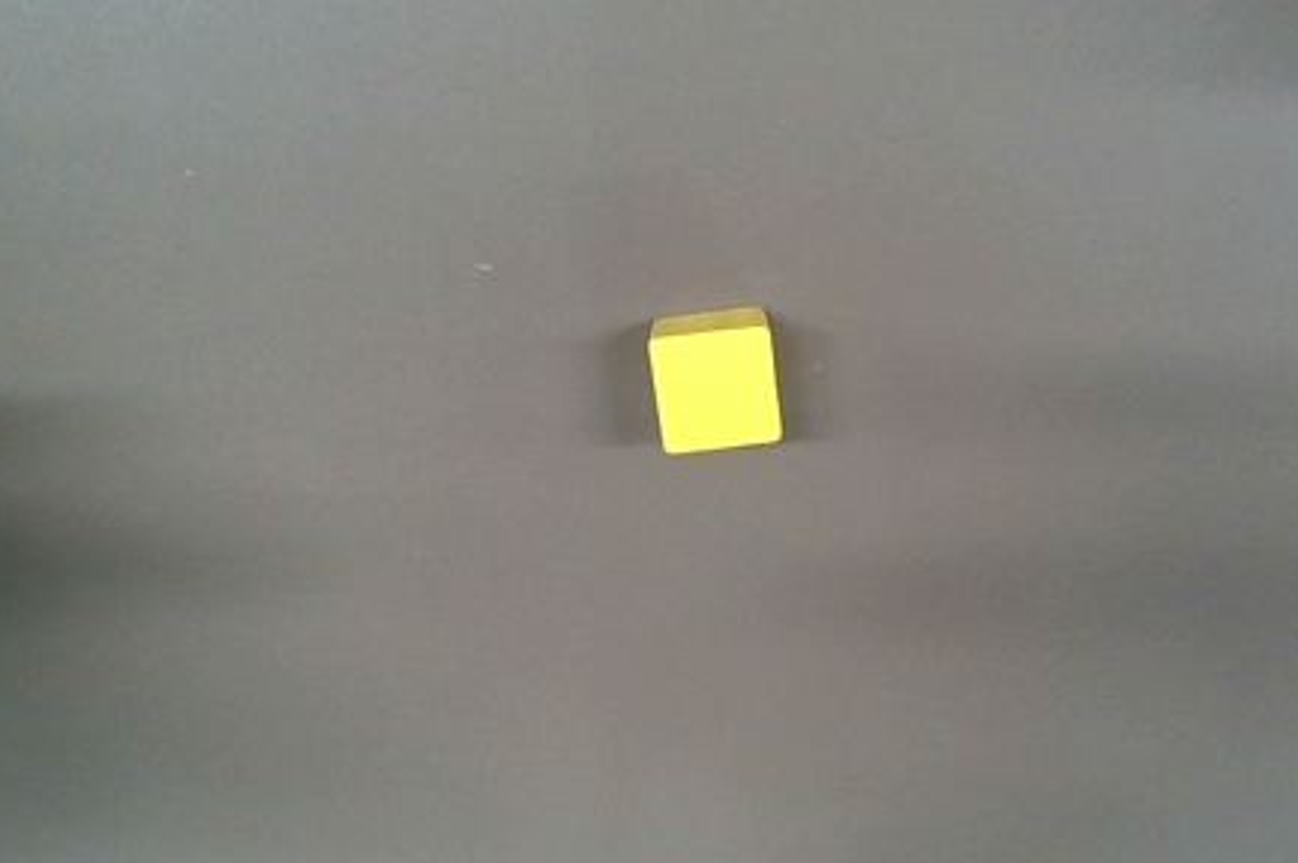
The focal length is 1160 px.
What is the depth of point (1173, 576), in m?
0.550
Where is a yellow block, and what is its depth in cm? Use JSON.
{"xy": [711, 361], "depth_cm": 46.9}
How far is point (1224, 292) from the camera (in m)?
0.507
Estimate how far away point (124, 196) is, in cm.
49.8
